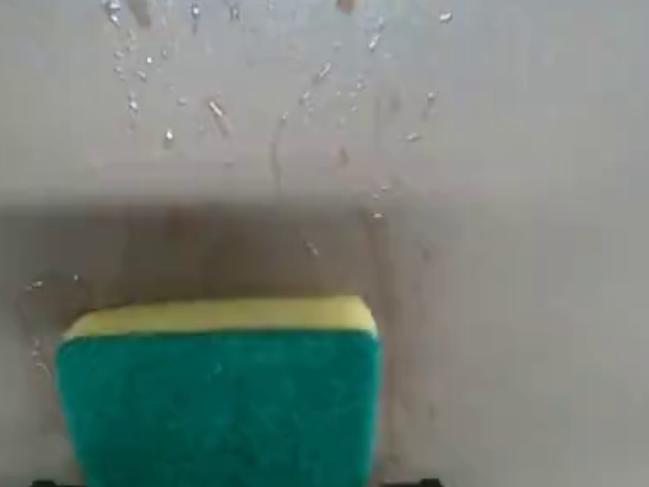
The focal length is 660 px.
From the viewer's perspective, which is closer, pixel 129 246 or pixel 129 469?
pixel 129 469

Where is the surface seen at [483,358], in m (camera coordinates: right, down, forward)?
(0.041, 0.030, 0.170)

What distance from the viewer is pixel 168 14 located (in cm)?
14.5

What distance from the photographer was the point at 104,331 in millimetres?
129

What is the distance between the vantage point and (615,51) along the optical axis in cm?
15.8

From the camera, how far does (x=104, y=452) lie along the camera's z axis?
128 millimetres

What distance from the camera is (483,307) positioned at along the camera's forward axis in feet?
0.549

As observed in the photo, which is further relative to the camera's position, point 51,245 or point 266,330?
point 51,245

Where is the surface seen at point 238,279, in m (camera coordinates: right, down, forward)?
(-0.021, 0.009, 0.158)

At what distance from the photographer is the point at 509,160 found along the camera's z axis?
0.160 m

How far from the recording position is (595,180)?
0.537ft

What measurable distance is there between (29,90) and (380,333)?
0.100 meters

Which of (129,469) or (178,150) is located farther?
(178,150)

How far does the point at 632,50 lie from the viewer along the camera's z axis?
15.8 centimetres

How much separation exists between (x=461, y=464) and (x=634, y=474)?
50 millimetres

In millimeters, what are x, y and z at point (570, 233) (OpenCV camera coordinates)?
(60, -2, 166)

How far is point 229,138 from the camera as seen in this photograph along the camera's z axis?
152 mm

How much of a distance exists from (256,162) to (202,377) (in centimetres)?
5.3

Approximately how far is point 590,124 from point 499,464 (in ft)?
0.297

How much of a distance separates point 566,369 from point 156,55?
0.420 feet

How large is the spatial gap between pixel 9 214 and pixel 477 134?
0.364 ft
